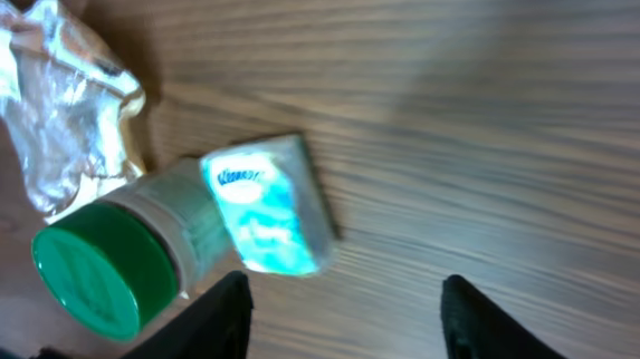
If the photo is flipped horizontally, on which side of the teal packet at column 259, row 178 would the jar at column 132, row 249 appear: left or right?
right
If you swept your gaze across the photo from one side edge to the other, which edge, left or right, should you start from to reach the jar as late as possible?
right
